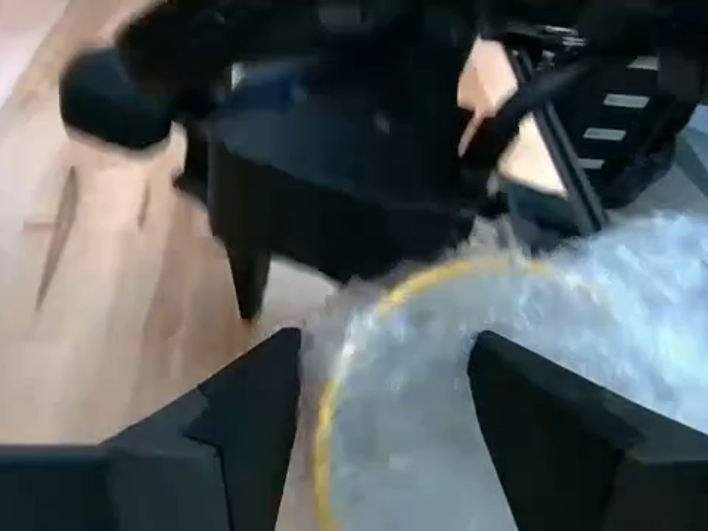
The camera depth at the bubble wrap at 645,347 is 0.110 metres.
The side of the gripper that the bubble wrap at 645,347 is on is the right.
The gripper's vertical error to the bubble wrap at 645,347, expressed in its own frame, is 0.002 metres up.
